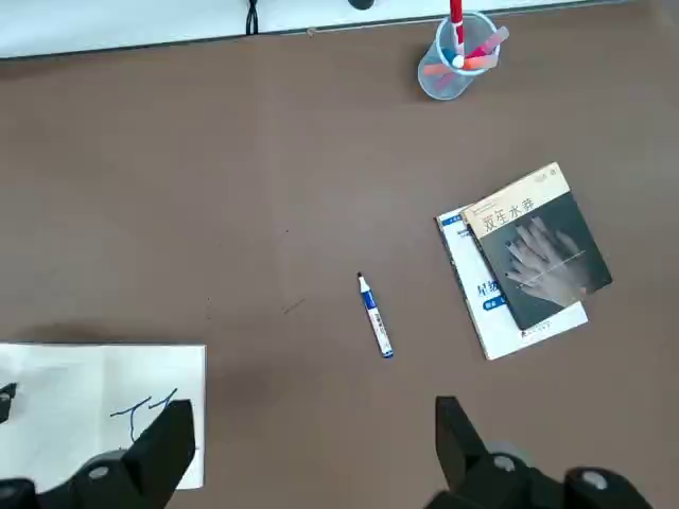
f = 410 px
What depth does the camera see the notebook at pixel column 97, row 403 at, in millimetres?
594
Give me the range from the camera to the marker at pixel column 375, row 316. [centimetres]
62
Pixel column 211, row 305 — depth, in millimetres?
616
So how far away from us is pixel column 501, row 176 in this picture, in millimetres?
651
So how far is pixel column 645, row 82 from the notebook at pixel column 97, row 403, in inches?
39
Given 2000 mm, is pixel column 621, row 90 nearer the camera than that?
yes
